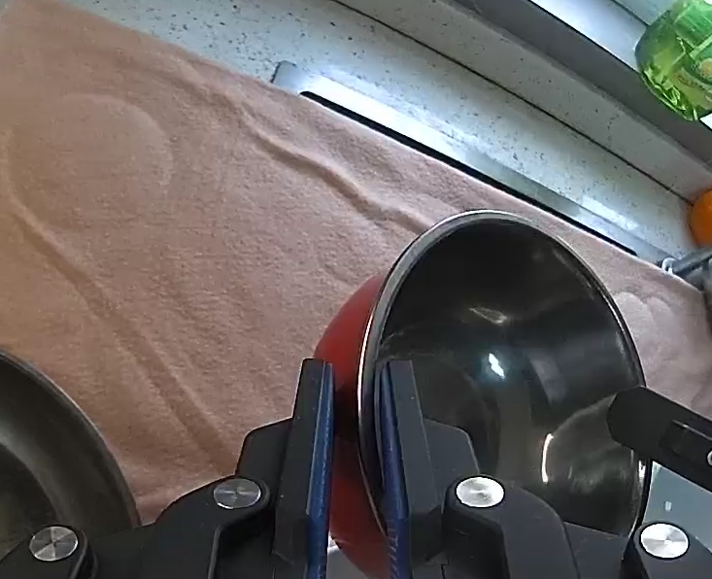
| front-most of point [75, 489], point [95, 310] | Point [75, 489] |
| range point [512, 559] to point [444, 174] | 33 cm |
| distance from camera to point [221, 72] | 34 cm |
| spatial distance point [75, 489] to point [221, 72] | 25 cm |
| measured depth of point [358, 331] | 13 cm |
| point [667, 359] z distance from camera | 41 cm |
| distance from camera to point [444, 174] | 38 cm |
